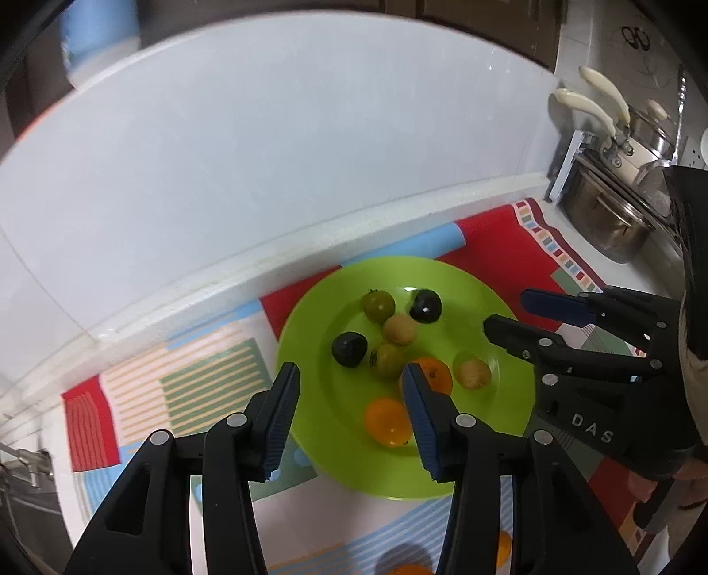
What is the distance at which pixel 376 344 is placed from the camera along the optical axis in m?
0.224

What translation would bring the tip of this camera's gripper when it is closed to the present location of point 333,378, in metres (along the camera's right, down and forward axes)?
(-0.013, 0.026, 0.076)

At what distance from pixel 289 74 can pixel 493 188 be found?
30.0 cm

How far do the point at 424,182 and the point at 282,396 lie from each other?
0.833 ft

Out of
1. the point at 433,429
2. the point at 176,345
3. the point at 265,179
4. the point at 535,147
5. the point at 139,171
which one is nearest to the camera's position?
the point at 433,429

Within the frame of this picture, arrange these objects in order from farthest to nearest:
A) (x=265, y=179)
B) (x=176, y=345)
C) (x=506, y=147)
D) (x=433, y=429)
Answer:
(x=506, y=147), (x=176, y=345), (x=265, y=179), (x=433, y=429)

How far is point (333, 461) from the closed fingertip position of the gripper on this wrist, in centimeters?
8.0

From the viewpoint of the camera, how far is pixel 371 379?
207mm

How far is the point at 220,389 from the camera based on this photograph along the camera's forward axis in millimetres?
203

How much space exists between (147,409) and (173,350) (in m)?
0.065

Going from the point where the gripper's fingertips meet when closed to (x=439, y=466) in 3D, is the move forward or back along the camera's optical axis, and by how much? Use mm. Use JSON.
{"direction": "back", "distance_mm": 65}

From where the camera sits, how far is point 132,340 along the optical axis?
193 millimetres

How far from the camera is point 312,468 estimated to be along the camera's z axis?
6.68 inches

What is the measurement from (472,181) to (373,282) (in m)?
0.192

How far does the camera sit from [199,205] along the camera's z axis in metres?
0.167

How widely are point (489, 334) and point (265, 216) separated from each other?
0.610 ft

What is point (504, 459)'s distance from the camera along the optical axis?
0.061 metres

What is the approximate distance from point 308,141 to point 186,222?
10.9cm

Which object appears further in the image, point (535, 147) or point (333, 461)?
point (535, 147)

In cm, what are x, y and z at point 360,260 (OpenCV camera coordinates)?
(0.9, -3.9, 27.0)

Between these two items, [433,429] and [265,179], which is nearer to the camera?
[433,429]

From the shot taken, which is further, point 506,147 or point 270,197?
point 506,147

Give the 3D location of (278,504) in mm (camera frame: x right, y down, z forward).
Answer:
(-52, 148, 151)

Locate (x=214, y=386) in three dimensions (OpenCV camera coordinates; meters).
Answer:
(-0.117, 0.074, 0.203)

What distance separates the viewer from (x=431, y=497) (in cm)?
14.0

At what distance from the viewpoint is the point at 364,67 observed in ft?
0.467

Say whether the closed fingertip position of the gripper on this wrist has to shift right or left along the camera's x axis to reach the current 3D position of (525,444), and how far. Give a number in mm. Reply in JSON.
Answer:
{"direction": "right", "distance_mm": 56}
